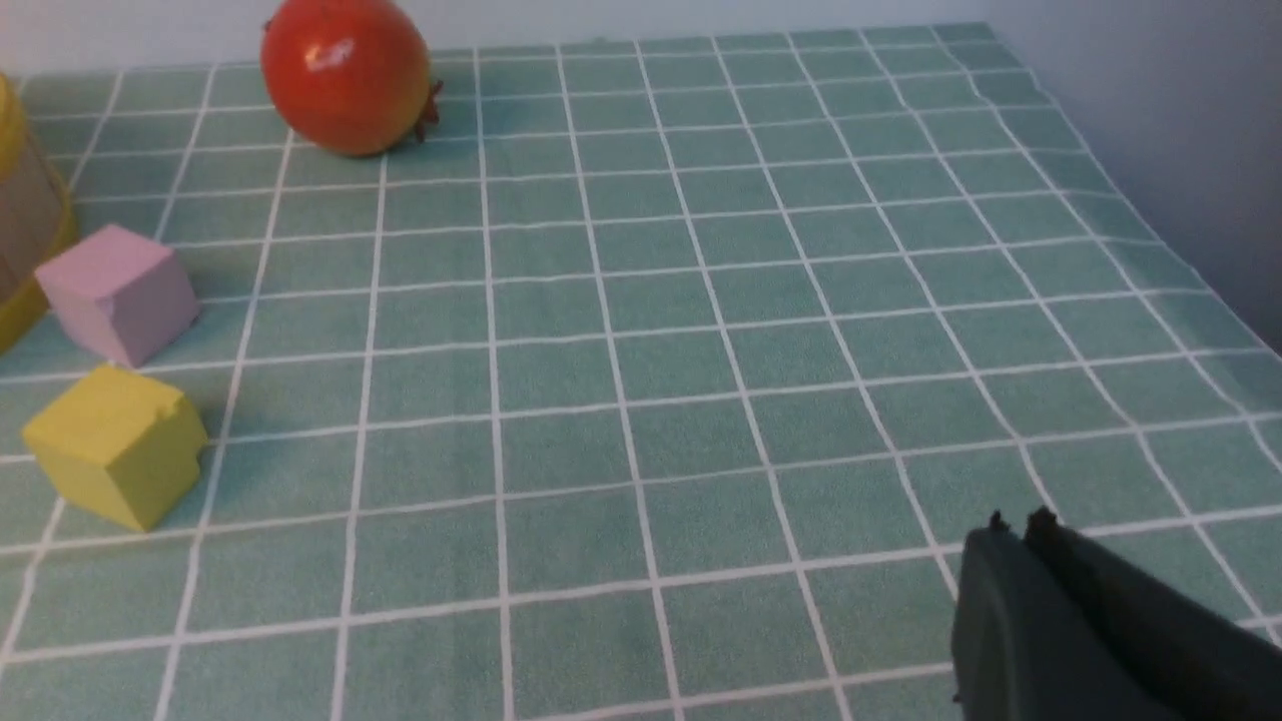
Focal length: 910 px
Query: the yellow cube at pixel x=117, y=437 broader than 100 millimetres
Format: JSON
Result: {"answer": false}
